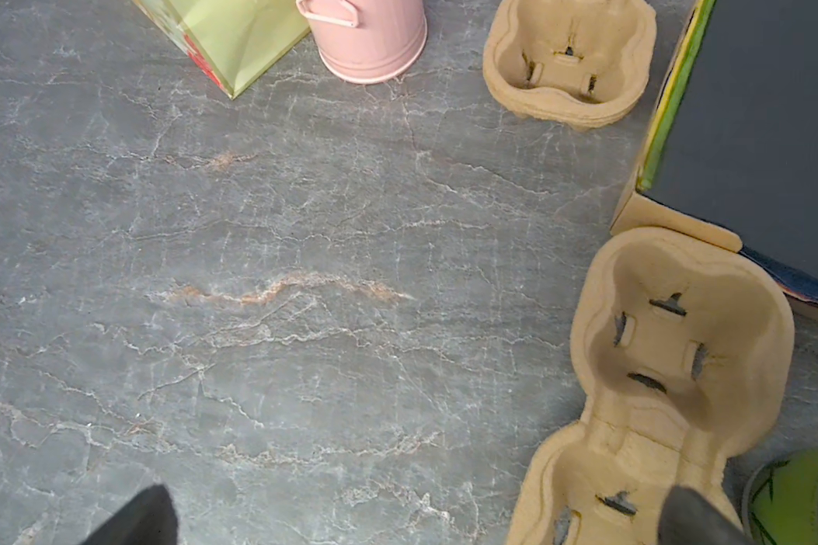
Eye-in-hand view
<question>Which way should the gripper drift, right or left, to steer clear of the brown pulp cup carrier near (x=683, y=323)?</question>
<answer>Left.</answer>
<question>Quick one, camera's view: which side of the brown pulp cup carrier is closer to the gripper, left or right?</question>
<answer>Left.</answer>
